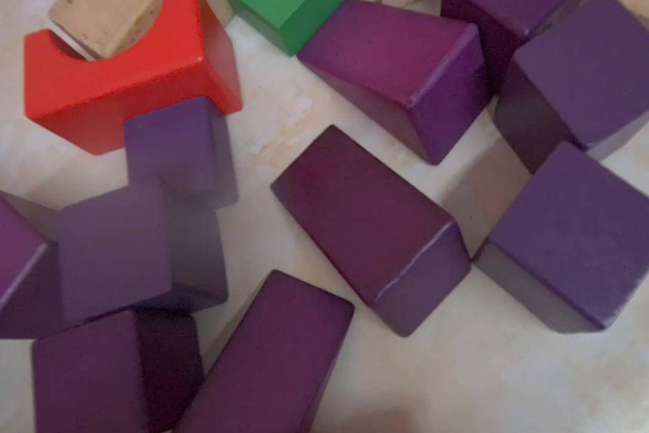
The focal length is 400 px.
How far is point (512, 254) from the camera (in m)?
0.09
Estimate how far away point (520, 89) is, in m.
0.10
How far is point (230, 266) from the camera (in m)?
0.13
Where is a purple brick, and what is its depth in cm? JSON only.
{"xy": [386, 235], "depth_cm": 10.2}
